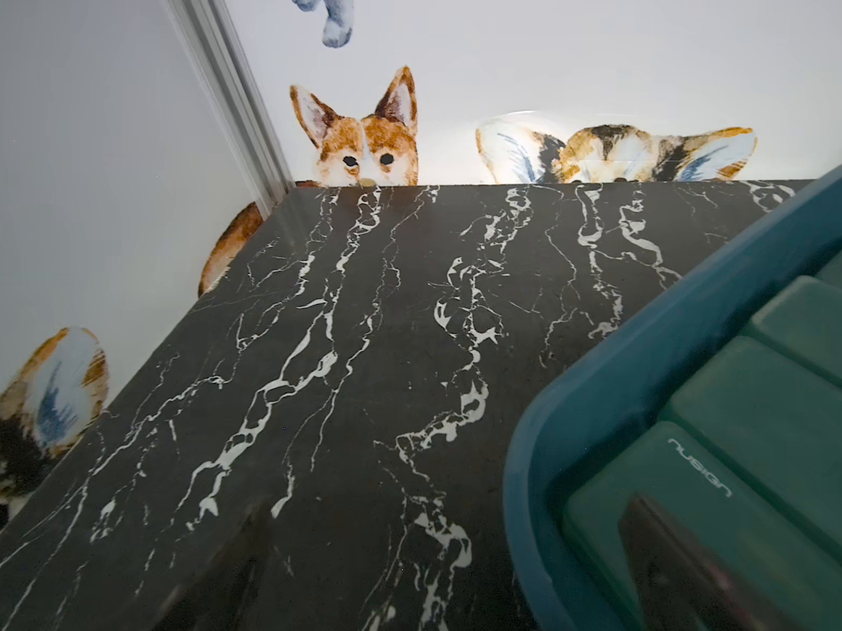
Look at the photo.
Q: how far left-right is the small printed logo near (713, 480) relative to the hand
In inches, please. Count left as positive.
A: -4.2
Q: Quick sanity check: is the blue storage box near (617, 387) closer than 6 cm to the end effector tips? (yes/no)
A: No
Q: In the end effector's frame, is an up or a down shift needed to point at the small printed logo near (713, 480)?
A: down
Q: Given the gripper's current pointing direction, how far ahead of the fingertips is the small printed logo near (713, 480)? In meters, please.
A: 0.040
